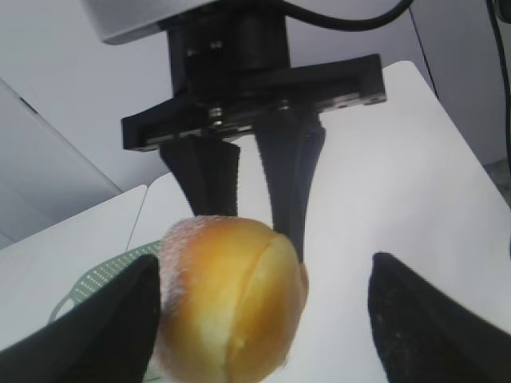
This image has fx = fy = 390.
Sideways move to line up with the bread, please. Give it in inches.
left 0.3 inches
